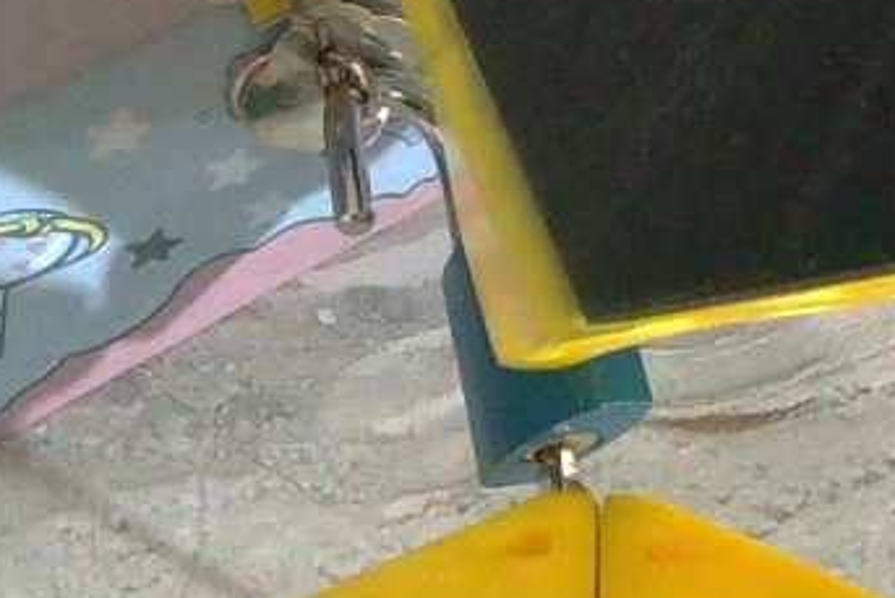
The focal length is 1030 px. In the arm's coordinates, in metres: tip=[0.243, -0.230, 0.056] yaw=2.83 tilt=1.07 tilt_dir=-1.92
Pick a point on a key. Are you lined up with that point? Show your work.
Key: at (559, 460)
Spot straight below the gripper: (596, 556)
Error right in the image ≈ -0.004 m
Error up in the image ≈ 0.009 m
Image right, in the arm's axes = (cos(yaw), sin(yaw)) = (cos(2.83), sin(2.83)) = (-0.952, 0.307)
Image up, in the arm's axes = (-sin(yaw), cos(yaw)) = (-0.307, -0.952)
Move = error right × image right + error up × image up = -0.004 × (-0.952, 0.307) + 0.009 × (-0.307, -0.952) = (0.001, -0.010) m
New position = tip + move = (0.243, -0.230) + (0.001, -0.010) = (0.244, -0.240) m
Length of the move = √(0.001² + (-0.010)²) = 0.010 m
Lined up (within 0.02 m)? 0.010 < 0.02, so yes
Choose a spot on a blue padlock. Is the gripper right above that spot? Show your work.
Blue padlock: at (546, 395)
Spot straight below the gripper: (596, 556)
Error right in the image ≈ -0.005 m
Error up in the image ≈ 0.012 m
Image right, in the arm's axes = (cos(yaw), sin(yaw)) = (cos(2.83), sin(2.83)) = (-0.952, 0.307)
Image up, in the arm's axes = (-sin(yaw), cos(yaw)) = (-0.307, -0.952)
Move = error right × image right + error up × image up = -0.005 × (-0.952, 0.307) + 0.012 × (-0.307, -0.952) = (0.001, -0.013) m
New position = tip + move = (0.243, -0.230) + (0.001, -0.013) = (0.244, -0.243) m
Length of the move = √(0.001² + (-0.013)²) = 0.013 m
Lined up (within 0.02 m)? 0.013 < 0.02, so yes
